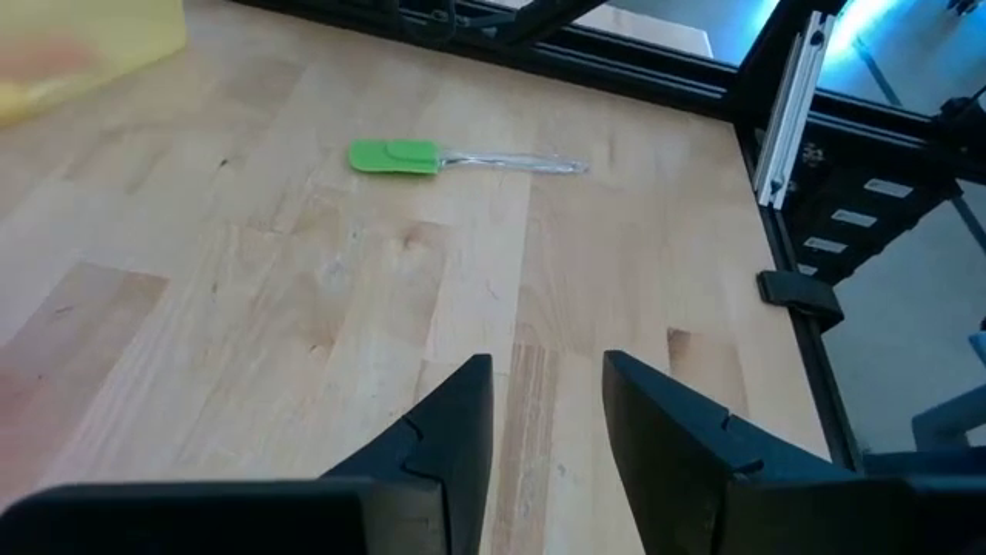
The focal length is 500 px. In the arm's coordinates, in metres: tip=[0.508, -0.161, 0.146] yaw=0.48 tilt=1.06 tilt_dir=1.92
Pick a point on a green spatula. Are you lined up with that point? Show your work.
Green spatula: pixel (378, 156)
Where the gripper would land, going straight down: (445, 531)
Gap right in the image ≈ -0.065 m
Gap up in the image ≈ 0.230 m
Image right, in the arm's axes = (cos(yaw), sin(yaw)) = (cos(0.48), sin(0.48)) = (0.887, 0.462)
Image up, in the arm's axes = (-sin(yaw), cos(yaw)) = (-0.462, 0.887)
Move = gap right × image right + gap up × image up = -0.065 × (0.887, 0.462) + 0.230 × (-0.462, 0.887) = (-0.164, 0.174) m
Target = tip + move = (0.508, -0.161) + (-0.164, 0.174) = (0.344, 0.013) m
Length of the move = √((-0.164)² + 0.174²) = 0.239 m
Lined up (within 0.02 m)? 0.239 ≥ 0.02, so no
